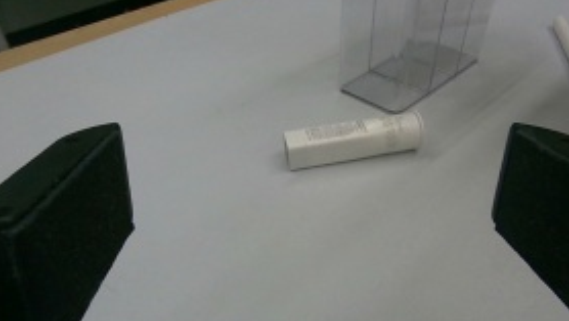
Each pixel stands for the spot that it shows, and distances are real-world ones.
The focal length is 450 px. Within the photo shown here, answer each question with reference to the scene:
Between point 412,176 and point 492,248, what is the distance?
6.6 centimetres

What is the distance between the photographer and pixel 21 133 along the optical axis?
339 mm

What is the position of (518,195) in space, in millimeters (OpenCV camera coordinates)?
(49, 7, 92)

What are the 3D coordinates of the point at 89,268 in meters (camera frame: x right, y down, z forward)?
(-0.035, 0.020, 0.079)

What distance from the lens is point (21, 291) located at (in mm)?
62

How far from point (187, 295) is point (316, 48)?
0.287m

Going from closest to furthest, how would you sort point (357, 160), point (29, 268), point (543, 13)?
1. point (29, 268)
2. point (357, 160)
3. point (543, 13)

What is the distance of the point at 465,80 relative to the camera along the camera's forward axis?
1.217 feet

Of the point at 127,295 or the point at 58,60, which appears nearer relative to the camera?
the point at 127,295

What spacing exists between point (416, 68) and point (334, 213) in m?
0.132

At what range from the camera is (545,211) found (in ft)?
0.279

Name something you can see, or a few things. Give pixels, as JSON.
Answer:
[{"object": "clear plastic organizer", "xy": [416, 21]}]

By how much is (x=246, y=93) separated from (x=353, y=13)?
0.109 meters

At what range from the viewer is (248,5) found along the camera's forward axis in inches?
20.86

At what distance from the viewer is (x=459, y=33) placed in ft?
1.121

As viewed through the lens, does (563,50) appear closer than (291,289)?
No

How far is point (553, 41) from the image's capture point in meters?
0.421

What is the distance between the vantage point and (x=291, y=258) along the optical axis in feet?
0.771
